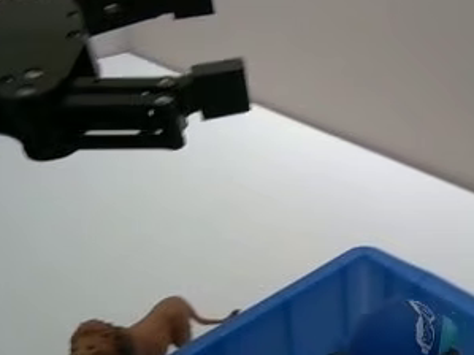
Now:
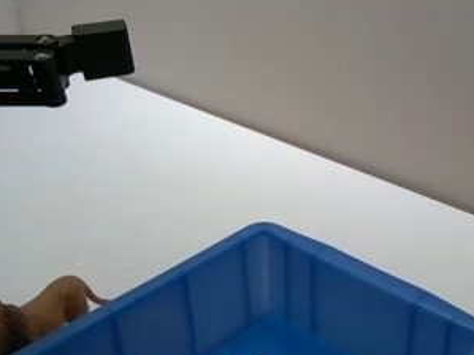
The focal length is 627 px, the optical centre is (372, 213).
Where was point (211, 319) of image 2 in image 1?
[311, 346]
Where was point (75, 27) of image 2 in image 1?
[194, 67]
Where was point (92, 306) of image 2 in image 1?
[196, 327]
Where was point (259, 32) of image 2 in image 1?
[358, 47]
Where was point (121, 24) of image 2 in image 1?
[238, 63]
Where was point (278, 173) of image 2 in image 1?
[375, 190]
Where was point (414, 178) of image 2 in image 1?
out of view
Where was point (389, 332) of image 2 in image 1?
out of view
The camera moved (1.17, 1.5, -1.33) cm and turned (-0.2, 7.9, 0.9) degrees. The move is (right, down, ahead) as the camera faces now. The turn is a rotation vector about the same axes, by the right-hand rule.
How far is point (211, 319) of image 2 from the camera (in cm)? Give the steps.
In image 1: (311, 346)
Lens distortion: small
With the camera's turn undone = (311, 346) rotated by (0.2, -7.9, -0.9) degrees = (224, 348)
Disparity in y = 348 - 319 = 29 px
Pixels from centre = 348 - 213 = 135 px
Depth = (focal length * move down - pixels from centre * move ahead) / disparity = (627 * 1.5 - 135 * (-1.33)) / 29 = (940.5 - (-179.55)) / 29 = 1120.05 / 29 = 38.6 cm
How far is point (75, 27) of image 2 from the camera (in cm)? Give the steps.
In image 1: (194, 67)
Lens distortion: small
With the camera's turn undone = (194, 67) rotated by (0.2, -7.9, -0.9) degrees = (93, 61)
Disparity in y = 61 - 27 = 34 px
Pixels from centre = 61 - 213 = -152 px
Depth = (focal length * move down - pixels from centre * move ahead) / disparity = (627 * 1.5 - (-152) * (-1.33)) / 34 = (940.5 - 202.16) / 34 = 738.34 / 34 = 21.7 cm
